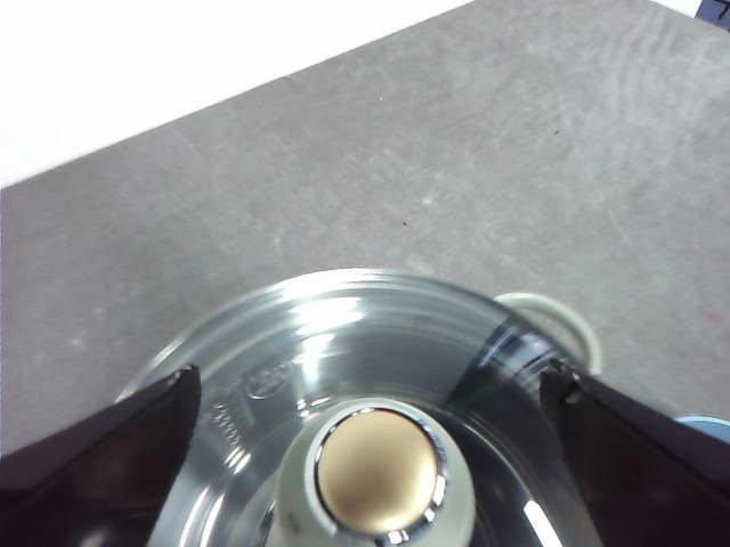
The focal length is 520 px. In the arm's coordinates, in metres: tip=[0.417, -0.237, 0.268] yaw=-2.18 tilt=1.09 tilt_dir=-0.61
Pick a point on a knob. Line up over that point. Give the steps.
Knob: pixel (376, 472)
Where the gripper would land: (380, 486)
Error right in the picture: about -0.001 m
Error up in the picture: about 0.004 m
Picture right, in the arm's axes = (cos(yaw), sin(yaw)) = (cos(-2.18), sin(-2.18)) = (-0.572, -0.820)
Picture up, in the arm's axes = (-sin(yaw), cos(yaw)) = (0.820, -0.572)
Move = error right * picture right + error up * picture up = -0.001 * (-0.572, -0.820) + 0.004 * (0.820, -0.572) = (0.004, -0.001) m
Goal = tip + move = (0.417, -0.237) + (0.004, -0.001) = (0.421, -0.238) m
Distance to move = sqrt(0.004^2 + (-0.001)^2) = 0.004 m
Already lined up (within 0.02 m)? 0.004 < 0.02, so yes
